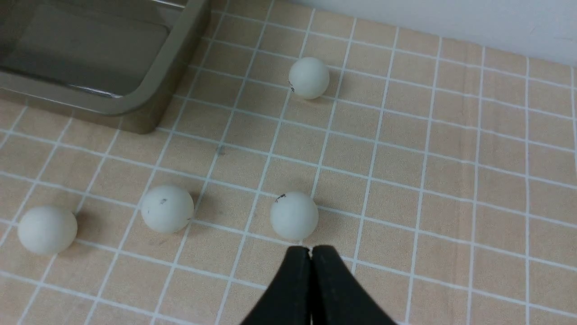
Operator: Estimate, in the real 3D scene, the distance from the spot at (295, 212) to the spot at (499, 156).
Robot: 8.4 in
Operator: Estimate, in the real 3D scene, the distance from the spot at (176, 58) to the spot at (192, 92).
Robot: 3.7 in
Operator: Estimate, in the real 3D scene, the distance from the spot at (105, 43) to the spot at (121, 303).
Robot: 10.4 in
